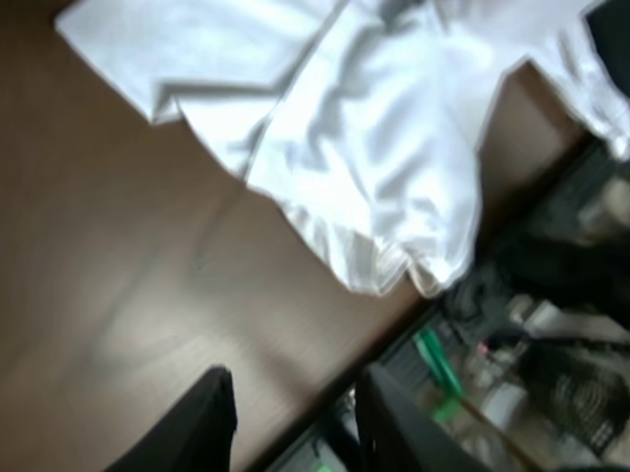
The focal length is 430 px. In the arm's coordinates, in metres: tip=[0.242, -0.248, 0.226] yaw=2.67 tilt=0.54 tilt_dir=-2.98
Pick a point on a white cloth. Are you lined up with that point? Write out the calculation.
White cloth: at (332, 93)
Spot straight below the gripper: (150, 239)
Error right in the picture ≈ 0.141 m
Error up in the picture ≈ 0.111 m
Picture right, in the arm's axes = (cos(yaw), sin(yaw)) = (cos(2.67), sin(2.67)) = (-0.891, 0.454)
Picture up, in the arm's axes = (-sin(yaw), cos(yaw)) = (-0.454, -0.891)
Move = error right × picture right + error up × picture up = 0.141 × (-0.891, 0.454) + 0.111 × (-0.454, -0.891) = (-0.176, -0.035) m
Target = tip + move = (0.242, -0.248) + (-0.176, -0.035) = (0.066, -0.283) m
Length of the move = √((-0.176)² + (-0.035)²) = 0.179 m
Lined up (within 0.02 m)? 0.179 ≥ 0.02, so no
